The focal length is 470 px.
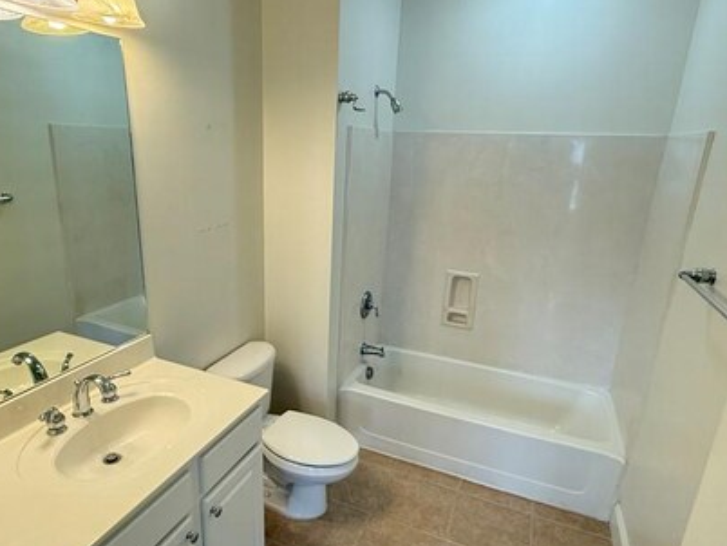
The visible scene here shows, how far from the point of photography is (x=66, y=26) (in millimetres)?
1239

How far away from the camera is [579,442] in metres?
2.25

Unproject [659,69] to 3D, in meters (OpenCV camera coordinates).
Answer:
(1.37, -0.95, 2.35)

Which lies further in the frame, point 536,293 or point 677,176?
point 536,293

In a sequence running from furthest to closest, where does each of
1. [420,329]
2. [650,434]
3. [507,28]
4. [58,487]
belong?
[420,329] > [507,28] > [650,434] > [58,487]

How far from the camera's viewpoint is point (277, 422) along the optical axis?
2.06m

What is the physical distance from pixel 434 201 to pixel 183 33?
1650 mm

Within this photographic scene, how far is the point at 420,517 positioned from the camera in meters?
2.14

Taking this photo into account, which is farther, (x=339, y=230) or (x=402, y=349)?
(x=402, y=349)

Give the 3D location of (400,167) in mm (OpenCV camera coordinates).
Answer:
(202, -628, 2842)

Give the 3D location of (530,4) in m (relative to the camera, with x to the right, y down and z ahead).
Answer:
(0.82, -1.34, 2.45)

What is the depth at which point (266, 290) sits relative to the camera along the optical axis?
2.35 m

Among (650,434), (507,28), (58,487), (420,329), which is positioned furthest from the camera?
(420,329)

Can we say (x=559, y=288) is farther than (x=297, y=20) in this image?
Yes

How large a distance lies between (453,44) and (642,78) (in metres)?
0.93

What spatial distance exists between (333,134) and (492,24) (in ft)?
3.84

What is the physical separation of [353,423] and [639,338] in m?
1.46

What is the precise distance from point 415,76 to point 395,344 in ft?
5.33

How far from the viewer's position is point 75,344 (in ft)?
4.51

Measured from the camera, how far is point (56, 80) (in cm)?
124

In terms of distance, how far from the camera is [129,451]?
132cm

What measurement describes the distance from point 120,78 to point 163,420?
1.07 m

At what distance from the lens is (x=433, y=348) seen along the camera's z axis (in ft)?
9.91
